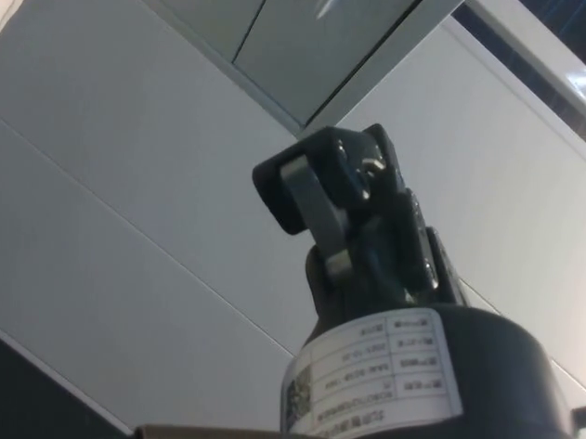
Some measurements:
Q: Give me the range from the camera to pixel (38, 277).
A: around 1.328 m
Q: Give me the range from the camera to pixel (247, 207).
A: around 1.308 m
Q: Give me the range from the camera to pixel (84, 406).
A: around 1.378 m
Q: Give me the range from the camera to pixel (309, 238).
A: around 1.323 m
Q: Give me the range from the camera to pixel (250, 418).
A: around 1.385 m
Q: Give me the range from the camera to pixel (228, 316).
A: around 1.347 m
